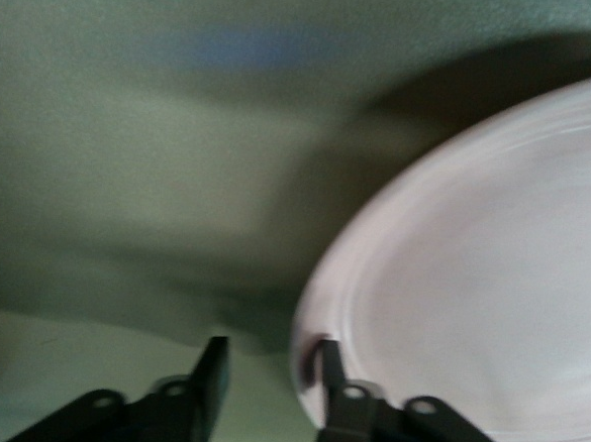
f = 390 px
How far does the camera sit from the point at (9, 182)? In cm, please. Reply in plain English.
The photo places the point at (9, 182) at a depth of 12.6 centimeters.
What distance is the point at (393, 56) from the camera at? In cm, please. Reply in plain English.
From where the picture was taken, the point at (393, 56) is about 10.5 centimeters away.
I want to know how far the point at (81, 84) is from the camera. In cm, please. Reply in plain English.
The estimated depth of the point at (81, 84) from the camera is 11.0 centimeters.
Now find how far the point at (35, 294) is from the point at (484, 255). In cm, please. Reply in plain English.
The vector from the point at (484, 255) to the point at (35, 294) has a length of 16.7 centimeters.
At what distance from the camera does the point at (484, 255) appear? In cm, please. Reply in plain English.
The distance from the camera to the point at (484, 255) is 12.8 centimeters.
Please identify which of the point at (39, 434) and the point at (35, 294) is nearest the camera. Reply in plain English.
In the comparison between the point at (39, 434) and the point at (35, 294), the closer to the camera is the point at (39, 434).
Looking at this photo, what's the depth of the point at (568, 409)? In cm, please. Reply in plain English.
The distance from the camera to the point at (568, 409) comes out to 16.4 centimeters.
